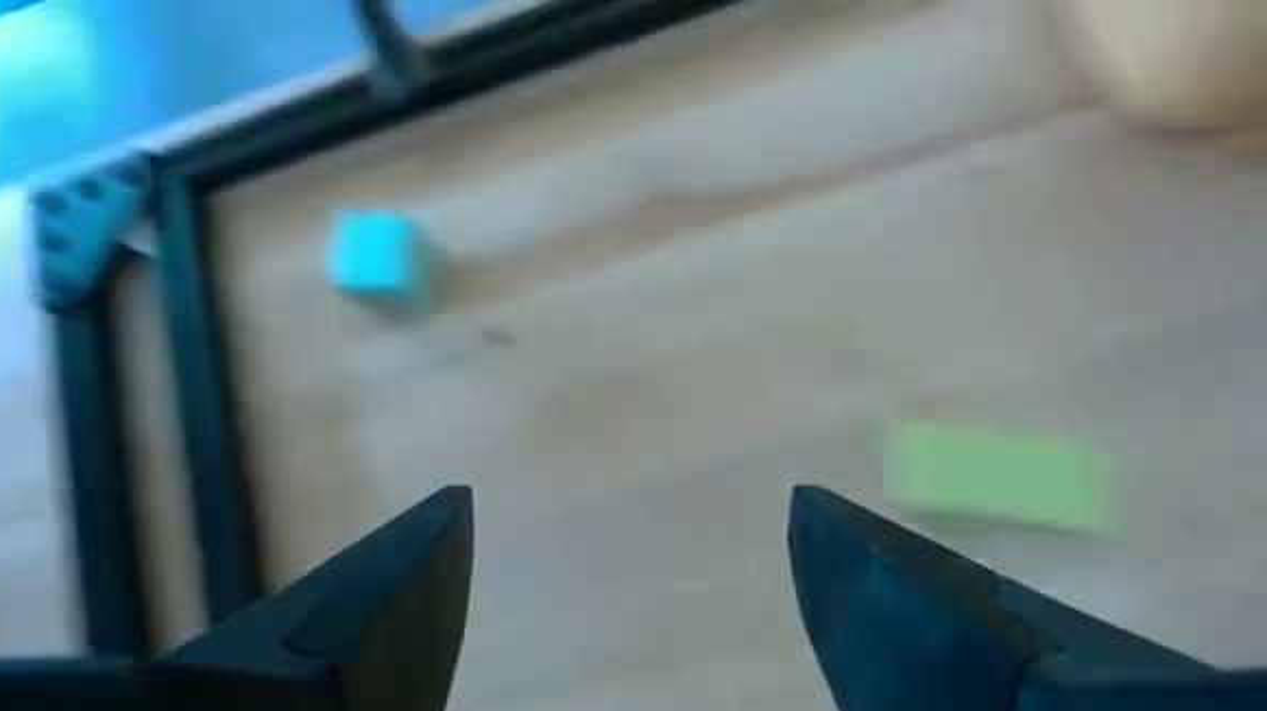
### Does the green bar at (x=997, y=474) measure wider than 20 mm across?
yes

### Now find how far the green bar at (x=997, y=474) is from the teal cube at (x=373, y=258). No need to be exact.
Around 25 cm.

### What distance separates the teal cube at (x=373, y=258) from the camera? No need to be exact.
Somewhere near 29 cm.

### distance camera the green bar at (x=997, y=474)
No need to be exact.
Roughly 26 cm.

